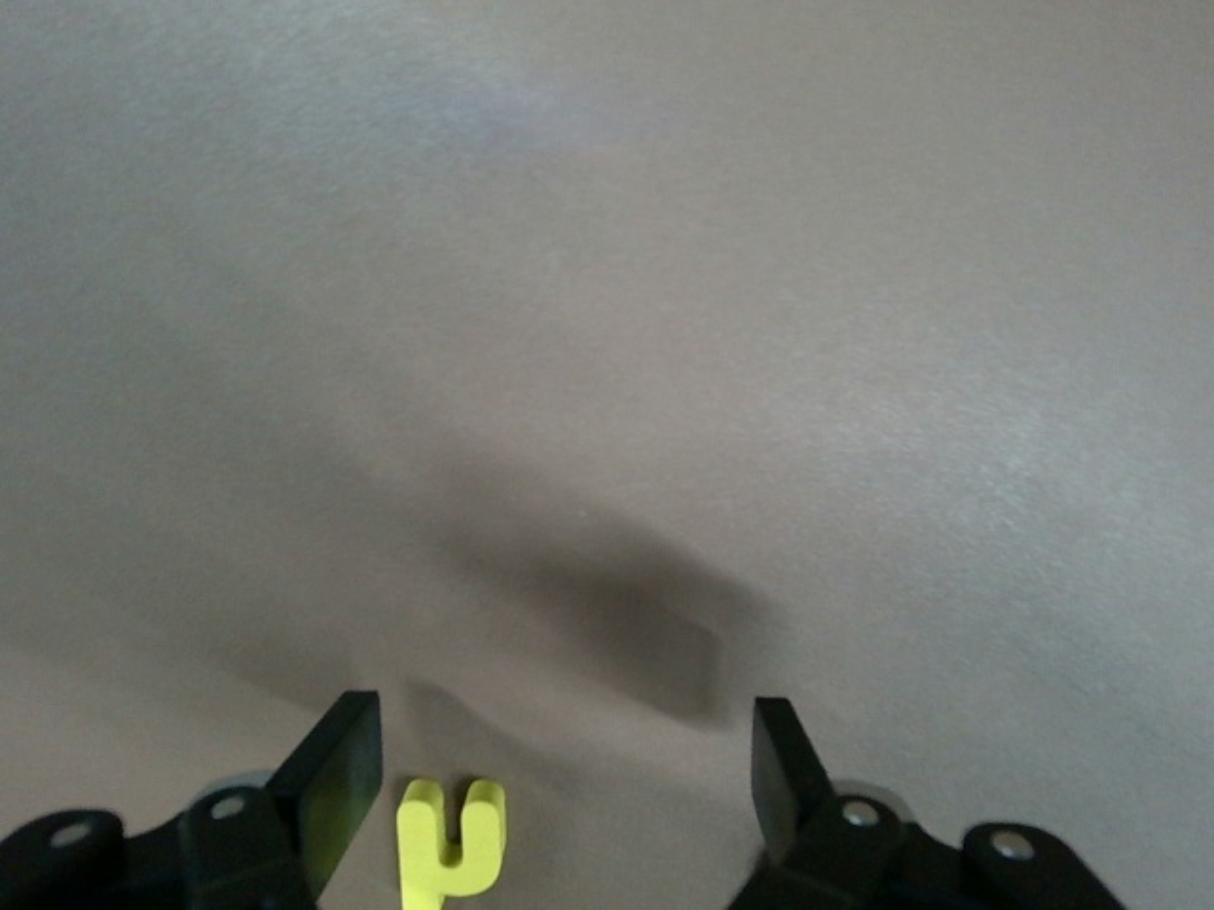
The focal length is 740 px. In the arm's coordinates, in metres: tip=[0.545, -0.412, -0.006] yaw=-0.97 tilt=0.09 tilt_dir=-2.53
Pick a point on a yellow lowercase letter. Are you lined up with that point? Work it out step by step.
Yellow lowercase letter: at (454, 876)
Where the gripper would land: (567, 735)
Gap right in the picture: about -0.026 m
Gap up in the picture: about -0.032 m
Picture right, in the arm's axes = (cos(yaw), sin(yaw)) = (cos(-0.97), sin(-0.97)) = (0.565, -0.825)
Picture up, in the arm's axes = (-sin(yaw), cos(yaw)) = (0.825, 0.565)
Move = gap right * picture right + gap up * picture up = -0.026 * (0.565, -0.825) + (-0.032) * (0.825, 0.565) = (-0.041, 0.003) m
Goal = tip + move = (0.545, -0.412) + (-0.041, 0.003) = (0.504, -0.409) m
Length of the move = sqrt((-0.041)^2 + 0.003^2) = 0.041 m
Lined up (within 0.02 m)? 0.041 >= 0.02, so no
